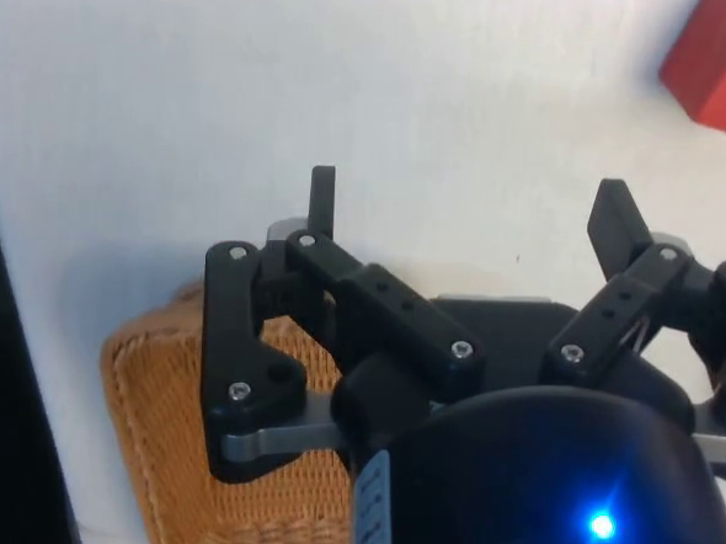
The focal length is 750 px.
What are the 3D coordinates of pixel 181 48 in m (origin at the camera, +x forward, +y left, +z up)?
(0.360, 0.085, 0.105)

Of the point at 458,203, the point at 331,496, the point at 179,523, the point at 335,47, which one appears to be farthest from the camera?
the point at 331,496

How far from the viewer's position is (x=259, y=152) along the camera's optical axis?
0.40 meters

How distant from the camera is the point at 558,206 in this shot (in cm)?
42.8

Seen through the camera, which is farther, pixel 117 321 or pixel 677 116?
pixel 117 321

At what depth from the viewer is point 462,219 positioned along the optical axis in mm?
429

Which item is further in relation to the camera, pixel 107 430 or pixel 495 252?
pixel 107 430

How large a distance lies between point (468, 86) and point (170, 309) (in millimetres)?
191

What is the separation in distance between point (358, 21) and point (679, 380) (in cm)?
34.6

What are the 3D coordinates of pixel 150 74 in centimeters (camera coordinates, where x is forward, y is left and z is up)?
(36.7, 10.2, 9.5)

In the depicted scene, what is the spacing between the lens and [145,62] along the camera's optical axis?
36.3 cm

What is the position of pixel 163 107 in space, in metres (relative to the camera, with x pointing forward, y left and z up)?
(0.378, 0.099, 0.081)

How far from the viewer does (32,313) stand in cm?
45.6

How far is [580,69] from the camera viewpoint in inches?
14.83

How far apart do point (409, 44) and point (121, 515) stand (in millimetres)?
431

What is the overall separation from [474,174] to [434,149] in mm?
28

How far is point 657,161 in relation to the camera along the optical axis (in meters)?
0.41

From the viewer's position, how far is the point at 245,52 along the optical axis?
0.36 meters

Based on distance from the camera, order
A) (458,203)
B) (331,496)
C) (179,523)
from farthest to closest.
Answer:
(331,496) > (179,523) > (458,203)

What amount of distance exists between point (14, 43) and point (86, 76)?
34 millimetres

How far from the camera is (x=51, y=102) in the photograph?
37.4 centimetres

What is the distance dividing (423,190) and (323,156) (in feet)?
0.20
